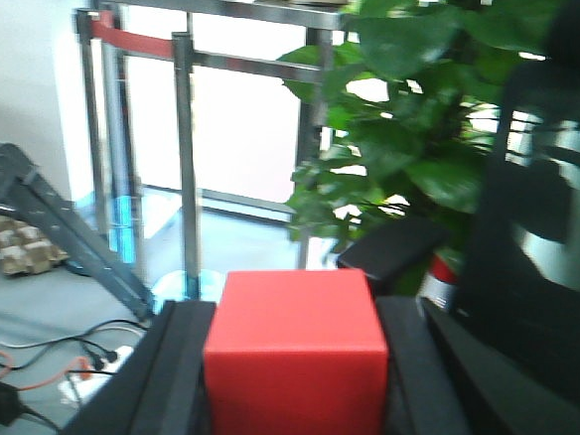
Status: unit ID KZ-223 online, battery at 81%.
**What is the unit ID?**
The unit ID is KZ-223.

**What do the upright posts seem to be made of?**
Metal.

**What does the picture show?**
A dark gripper is at a plain red block-like object, with a leafy green plant, a black chair, metal posts and cables on the floor behind it.

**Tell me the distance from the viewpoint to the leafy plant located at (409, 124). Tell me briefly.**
Looks like 97.0 centimetres.

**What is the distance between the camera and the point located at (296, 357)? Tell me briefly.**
8.3 centimetres.

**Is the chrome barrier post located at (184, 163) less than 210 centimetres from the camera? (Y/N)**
Y

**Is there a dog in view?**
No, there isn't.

